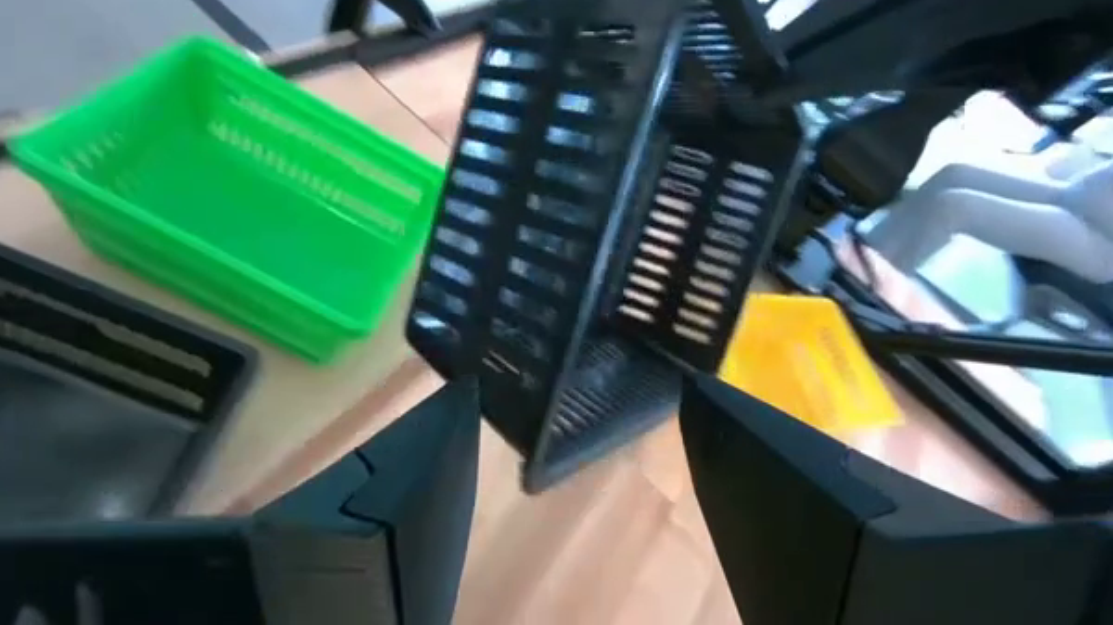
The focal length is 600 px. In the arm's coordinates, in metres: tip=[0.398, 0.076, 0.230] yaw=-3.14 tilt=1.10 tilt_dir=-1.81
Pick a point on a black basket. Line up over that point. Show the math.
Black basket: at (624, 160)
Spot straight below the gripper: (559, 422)
Error right in the picture: about -0.007 m, ignoring height (the point only appears right of the landing spot because of the viewpoint)
Error up in the picture: about 0.032 m
Picture right, in the arm's axes = (cos(yaw), sin(yaw)) = (cos(-3.14), sin(-3.14)) = (-1.000, -0.002)
Picture up, in the arm's axes = (-sin(yaw), cos(yaw)) = (0.002, -1.000)
Move = error right * picture right + error up * picture up = -0.007 * (-1.000, -0.002) + 0.032 * (0.002, -1.000) = (0.007, -0.032) m
Goal = tip + move = (0.398, 0.076) + (0.007, -0.032) = (0.405, 0.044) m
Length of the move = sqrt(0.007^2 + (-0.032)^2) = 0.033 m
Lined up before the move (within 0.02 m)? 0.033 >= 0.02, so no
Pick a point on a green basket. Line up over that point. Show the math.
Green basket: at (229, 188)
Spot straight below the gripper: (559, 422)
Error right in the picture: about -0.107 m
Error up in the picture: about 0.196 m
Picture right, in the arm's axes = (cos(yaw), sin(yaw)) = (cos(-3.14), sin(-3.14)) = (-1.000, -0.002)
Picture up, in the arm's axes = (-sin(yaw), cos(yaw)) = (0.002, -1.000)
Move = error right * picture right + error up * picture up = -0.107 * (-1.000, -0.002) + 0.196 * (0.002, -1.000) = (0.107, -0.196) m
Goal = tip + move = (0.398, 0.076) + (0.107, -0.196) = (0.505, -0.120) m
Length of the move = sqrt(0.107^2 + (-0.196)^2) = 0.223 m
Lined up before the move (within 0.02 m)? 0.223 >= 0.02, so no
